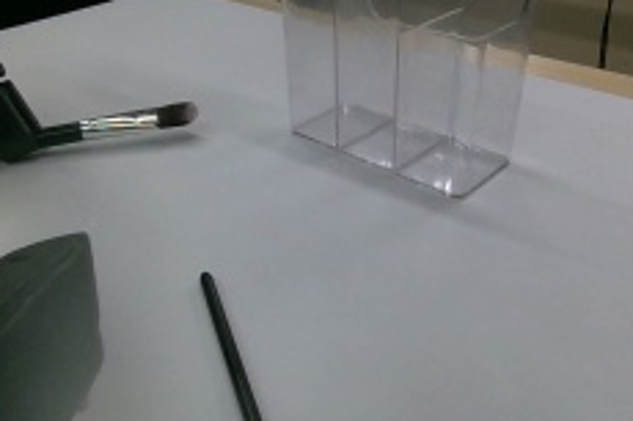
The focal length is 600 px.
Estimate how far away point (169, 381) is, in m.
0.22
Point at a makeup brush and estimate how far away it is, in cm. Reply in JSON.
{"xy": [163, 116], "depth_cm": 36.7}
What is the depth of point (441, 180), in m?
0.31
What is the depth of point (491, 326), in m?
0.24
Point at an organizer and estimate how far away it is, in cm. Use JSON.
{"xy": [408, 28], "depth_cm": 28.3}
